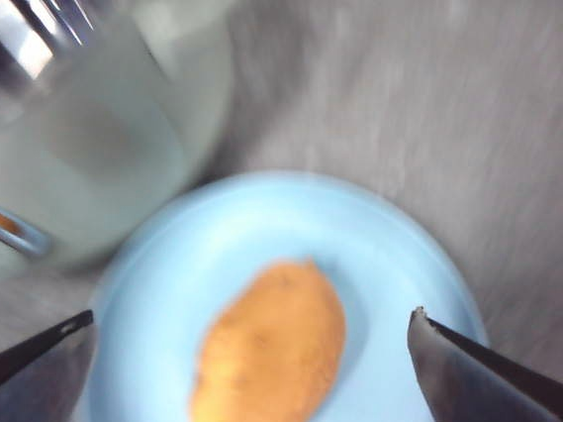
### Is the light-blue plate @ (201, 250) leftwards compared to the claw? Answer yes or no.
Yes

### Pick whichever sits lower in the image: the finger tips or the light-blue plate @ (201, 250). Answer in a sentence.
In the image, the finger tips appear lower than the light-blue plate @ (201, 250).

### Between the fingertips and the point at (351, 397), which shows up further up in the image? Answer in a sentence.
In the image, the fingertips appear further up.

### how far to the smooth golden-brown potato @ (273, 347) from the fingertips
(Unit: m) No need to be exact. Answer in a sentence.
The distance from the fingertips to the smooth golden-brown potato @ (273, 347) is 0.06 m.

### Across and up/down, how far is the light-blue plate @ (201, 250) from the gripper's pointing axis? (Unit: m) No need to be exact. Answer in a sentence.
To center the light-blue plate @ (201, 250) on the tool axis, the gripper moves 0.03 m left and 0.03 m down.

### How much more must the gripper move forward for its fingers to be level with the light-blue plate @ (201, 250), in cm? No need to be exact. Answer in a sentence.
Depth-wise, along the approach, the light-blue plate @ (201, 250) lies in front of the fingers by 13 cm.

